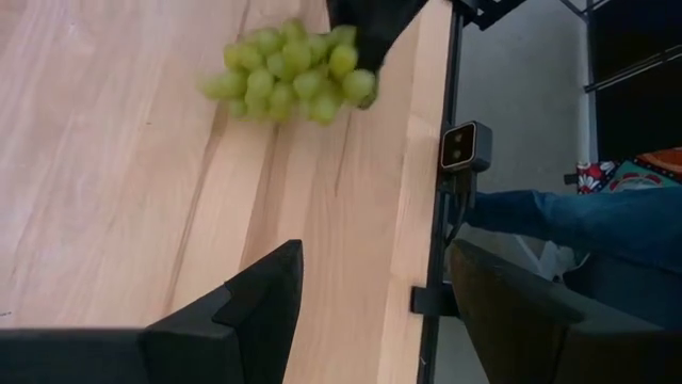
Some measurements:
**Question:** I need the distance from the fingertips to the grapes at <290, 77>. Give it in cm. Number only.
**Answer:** 18.6

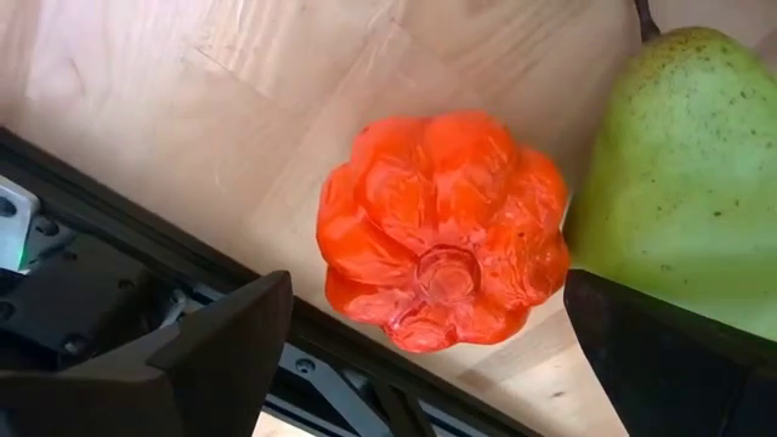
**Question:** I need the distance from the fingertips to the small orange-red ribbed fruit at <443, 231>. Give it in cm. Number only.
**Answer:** 2.3

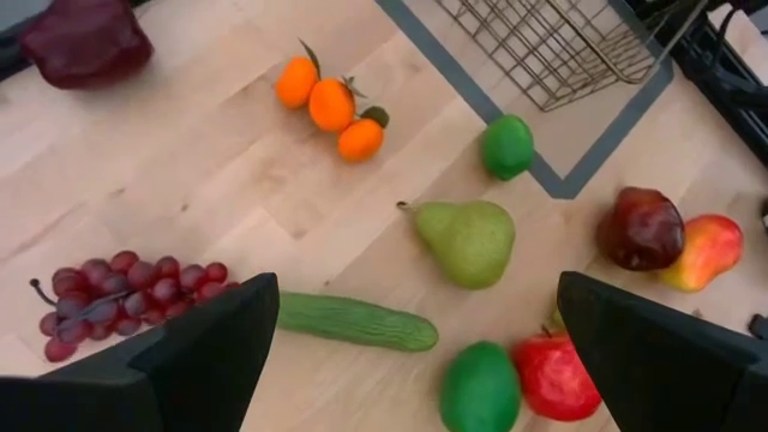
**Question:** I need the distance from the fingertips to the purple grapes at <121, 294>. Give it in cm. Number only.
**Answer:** 25.5

